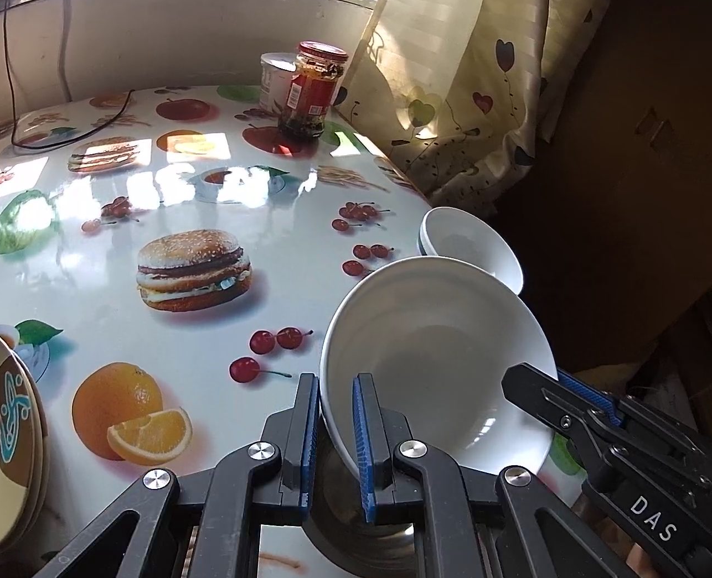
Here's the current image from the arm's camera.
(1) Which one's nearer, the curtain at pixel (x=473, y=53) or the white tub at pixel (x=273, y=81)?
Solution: I'd say the white tub.
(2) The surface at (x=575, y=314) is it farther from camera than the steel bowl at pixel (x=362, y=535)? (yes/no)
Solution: yes
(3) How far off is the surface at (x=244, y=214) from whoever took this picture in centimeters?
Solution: Roughly 30.5 centimeters from the viewpoint.
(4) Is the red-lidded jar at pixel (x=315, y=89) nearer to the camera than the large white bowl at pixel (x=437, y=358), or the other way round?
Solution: the large white bowl
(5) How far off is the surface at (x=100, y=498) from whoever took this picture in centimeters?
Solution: That's 12.5 centimeters.
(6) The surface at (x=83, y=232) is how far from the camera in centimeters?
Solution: The camera is 22.5 centimeters from the surface at (x=83, y=232).
